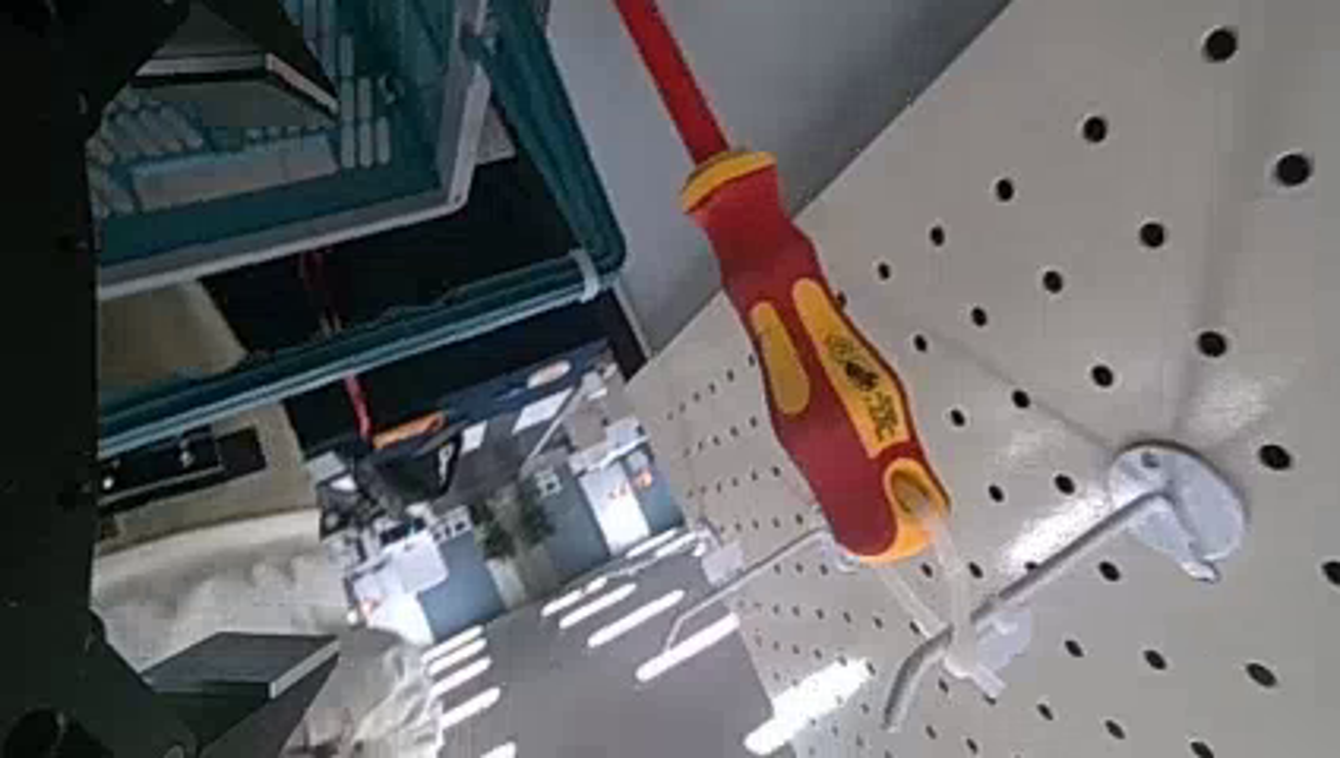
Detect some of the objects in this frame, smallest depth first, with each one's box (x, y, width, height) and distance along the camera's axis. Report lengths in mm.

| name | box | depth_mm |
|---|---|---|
| red and yellow screwdriver | [616, 0, 332, 562] | 145 |
| white pegboard | [632, 0, 708, 758] | 170 |
| metal pegboard hook | [882, 442, 363, 291] | 178 |
| teal plastic crate | [98, 0, 528, 458] | 242 |
| teal plastic crate | [88, 0, 402, 297] | 322 |

